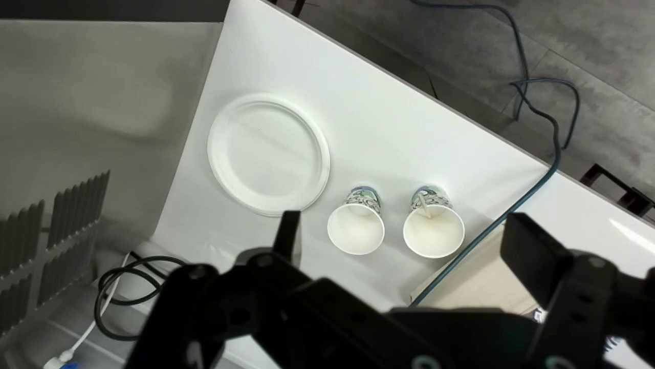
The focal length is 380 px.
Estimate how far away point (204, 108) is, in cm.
63.9
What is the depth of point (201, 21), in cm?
51.8
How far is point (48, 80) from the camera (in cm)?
34.1
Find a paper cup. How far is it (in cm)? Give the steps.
Pixel: (355, 226)
Opposite edges: (349, 193), (360, 254)
Apparent span = sqrt((360 - 349)**2 + (254 - 193)**2) = 62 px
Physical span ~ 10.4 cm
Distance = focal length * physical span / apparent span = 380 * 10.4 / 62 = 63.7 cm
